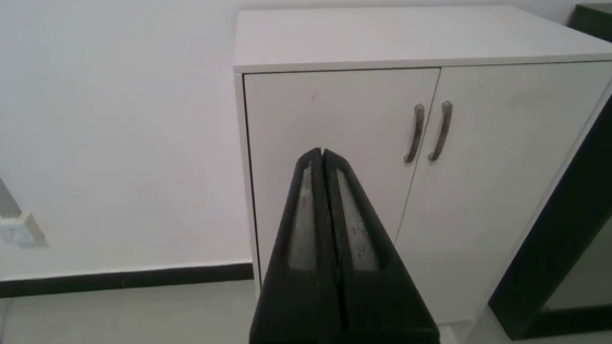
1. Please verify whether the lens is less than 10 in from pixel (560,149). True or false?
false
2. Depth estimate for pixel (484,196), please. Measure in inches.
approximately 22.8 in
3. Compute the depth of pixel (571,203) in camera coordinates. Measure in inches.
approximately 28.2 in
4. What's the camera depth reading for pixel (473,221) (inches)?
approximately 24.1 in
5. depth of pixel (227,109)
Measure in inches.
approximately 28.2 in
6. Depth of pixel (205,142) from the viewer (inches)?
approximately 29.7 in
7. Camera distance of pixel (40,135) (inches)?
approximately 27.5 in
